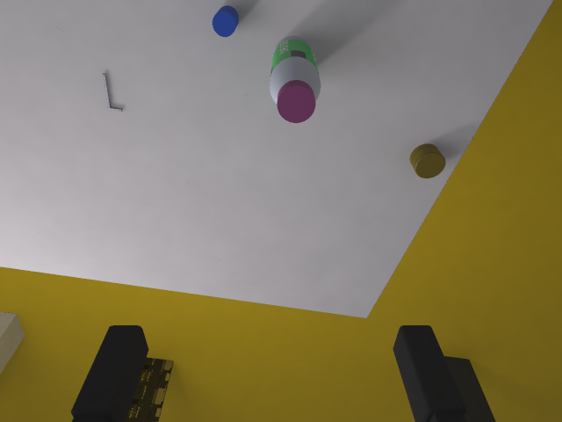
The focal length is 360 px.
Operator: How much lateral travel brings the tool tip in line with the cap at (x=226, y=21) (millimetres)? Roughly is fine. Use signs: + is right.
Robot: -43
Operator: How far sideways must you move the gripper to be aligned with the cylinder at (x=427, y=161) (millimetres)? Roughly is fine. Use signs: + is right.
Robot: 181
Operator: How distant is the bottle at (x=294, y=79) from the gripper fingertips (millimetres)? Roughly is fine.
Robot: 226
Operator: How far to the side of the end effector does the hex key at (x=108, y=95) lie (millimetres)? Roughly is fine. Use signs: + is right.
Robot: -186
Operator: Sideways, where's pixel (x=283, y=57) compared to the fingertips (millimetres)? Roughly is fine. Count right as positive.
Robot: 9
Operator: State the lateral offset of pixel (x=204, y=37) with respect to the gripper tips. In millimetres, please. Roughly is fine. Use signs: + is right.
Robot: -71
Operator: Still short of the cap at (x=226, y=21) after the jaws advance 600 mm straight ahead? (yes/no)
Robot: No
